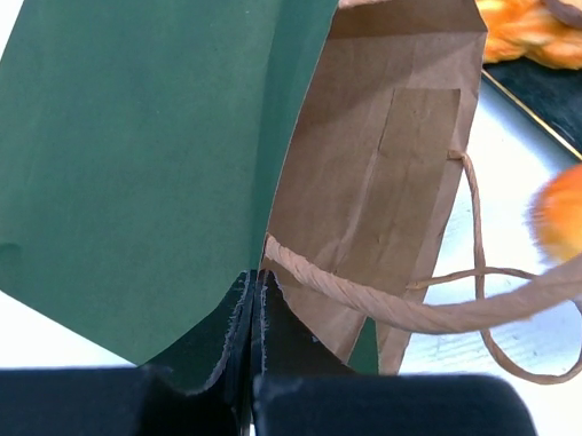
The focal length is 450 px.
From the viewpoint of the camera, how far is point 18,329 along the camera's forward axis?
13.95 inches

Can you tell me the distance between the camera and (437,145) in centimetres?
24.3

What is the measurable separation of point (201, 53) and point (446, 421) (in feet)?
0.584

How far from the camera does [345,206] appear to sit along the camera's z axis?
26.3cm

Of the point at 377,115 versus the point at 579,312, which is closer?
the point at 377,115

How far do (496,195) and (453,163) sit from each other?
0.351 ft

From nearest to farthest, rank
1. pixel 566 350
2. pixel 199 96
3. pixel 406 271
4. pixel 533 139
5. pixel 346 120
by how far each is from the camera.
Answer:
pixel 199 96
pixel 406 271
pixel 346 120
pixel 566 350
pixel 533 139

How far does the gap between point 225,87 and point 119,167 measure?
0.218 ft

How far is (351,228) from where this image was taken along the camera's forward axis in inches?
10.27

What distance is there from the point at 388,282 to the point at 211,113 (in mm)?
132

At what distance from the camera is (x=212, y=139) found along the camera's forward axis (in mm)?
174

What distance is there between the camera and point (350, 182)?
0.263 metres

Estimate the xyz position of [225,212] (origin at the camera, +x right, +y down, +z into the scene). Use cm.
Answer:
(-2.5, -0.2, 16.7)

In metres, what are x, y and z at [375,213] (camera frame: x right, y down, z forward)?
(0.048, -0.003, 0.257)

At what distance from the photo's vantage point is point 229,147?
170 millimetres

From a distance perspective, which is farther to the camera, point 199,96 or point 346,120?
point 346,120

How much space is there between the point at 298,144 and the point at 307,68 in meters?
0.127

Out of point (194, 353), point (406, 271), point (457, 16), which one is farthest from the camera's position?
point (406, 271)

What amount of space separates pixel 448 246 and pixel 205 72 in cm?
22.4

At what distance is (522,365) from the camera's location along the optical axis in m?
0.307

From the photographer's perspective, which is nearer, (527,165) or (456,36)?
(456,36)

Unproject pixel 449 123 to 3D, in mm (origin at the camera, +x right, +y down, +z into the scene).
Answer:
(85, -51, 239)

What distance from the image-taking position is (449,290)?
1.048 ft
